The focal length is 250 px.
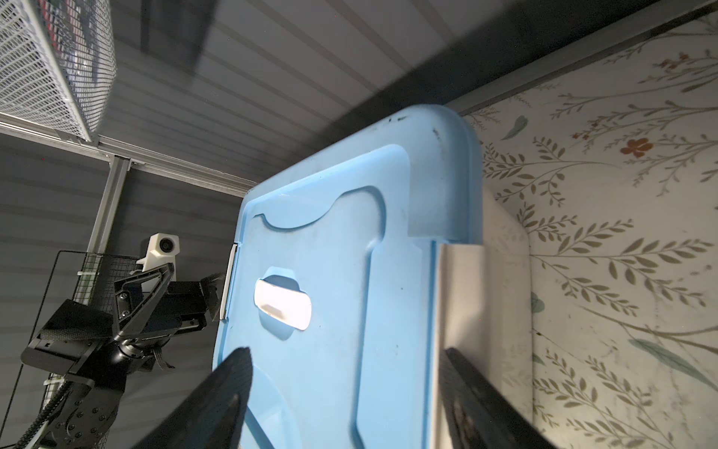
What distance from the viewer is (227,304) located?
1.092 feet

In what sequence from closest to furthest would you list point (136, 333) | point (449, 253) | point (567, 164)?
point (449, 253) → point (567, 164) → point (136, 333)

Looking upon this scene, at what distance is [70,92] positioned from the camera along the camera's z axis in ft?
0.65

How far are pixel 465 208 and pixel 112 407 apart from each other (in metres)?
0.48

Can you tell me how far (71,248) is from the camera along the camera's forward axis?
22.71 inches

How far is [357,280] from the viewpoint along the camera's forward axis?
0.14 m

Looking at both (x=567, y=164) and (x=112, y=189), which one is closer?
(x=567, y=164)

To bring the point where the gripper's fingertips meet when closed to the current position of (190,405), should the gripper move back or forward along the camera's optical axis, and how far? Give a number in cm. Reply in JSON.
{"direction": "back", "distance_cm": 2.9}

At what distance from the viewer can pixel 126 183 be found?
65.3 cm

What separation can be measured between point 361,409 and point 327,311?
0.176 ft

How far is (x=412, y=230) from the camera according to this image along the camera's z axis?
11.8 cm

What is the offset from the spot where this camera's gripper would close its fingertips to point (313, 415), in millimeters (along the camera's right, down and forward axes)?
(-18, 62, 60)

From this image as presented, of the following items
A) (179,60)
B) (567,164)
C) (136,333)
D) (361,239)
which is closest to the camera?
(361,239)

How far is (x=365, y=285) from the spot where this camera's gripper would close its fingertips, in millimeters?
47

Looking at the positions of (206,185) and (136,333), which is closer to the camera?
(136,333)

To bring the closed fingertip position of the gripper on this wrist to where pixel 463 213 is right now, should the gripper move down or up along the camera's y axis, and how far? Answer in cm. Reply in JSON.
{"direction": "up", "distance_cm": 5.3}

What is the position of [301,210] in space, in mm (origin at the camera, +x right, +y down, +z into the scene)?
(-38, -6, 218)

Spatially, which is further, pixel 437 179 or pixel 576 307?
pixel 576 307

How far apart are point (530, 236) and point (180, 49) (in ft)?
1.48

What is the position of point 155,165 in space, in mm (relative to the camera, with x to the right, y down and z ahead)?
(-508, -132, 675)

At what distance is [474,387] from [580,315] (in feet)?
0.63

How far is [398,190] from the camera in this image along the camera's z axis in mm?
131

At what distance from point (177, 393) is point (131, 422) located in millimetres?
100

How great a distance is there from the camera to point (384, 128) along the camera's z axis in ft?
0.48

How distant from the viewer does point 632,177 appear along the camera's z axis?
0.19m

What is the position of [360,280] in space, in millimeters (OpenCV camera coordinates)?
(8, 33, 141)

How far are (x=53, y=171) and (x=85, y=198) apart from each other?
0.08 m
